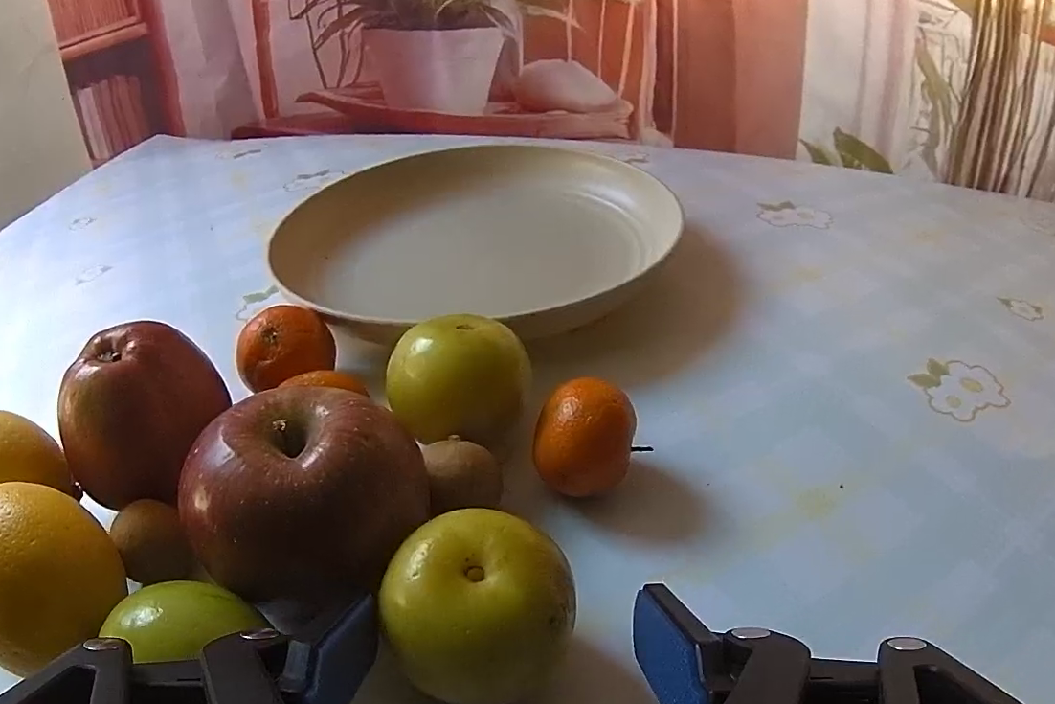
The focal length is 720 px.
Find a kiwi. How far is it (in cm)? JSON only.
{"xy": [461, 469], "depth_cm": 20.0}
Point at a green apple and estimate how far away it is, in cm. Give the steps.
Location: (478, 594)
Edges: (432, 696), (521, 519)
Apparent size = sqrt((521 - 432)^2 + (696 - 519)^2) = 198 px
Actual size ≈ 3.7 cm
Distance from the camera = focal length * actual size / apparent size = 720 * 3.7 / 198 = 13.5 cm
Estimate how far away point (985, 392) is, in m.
0.243
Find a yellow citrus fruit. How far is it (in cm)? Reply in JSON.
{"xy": [31, 568], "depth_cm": 15.1}
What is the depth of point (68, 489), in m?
0.209
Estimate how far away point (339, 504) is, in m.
0.159
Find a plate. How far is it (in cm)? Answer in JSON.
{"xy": [541, 239], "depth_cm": 34.4}
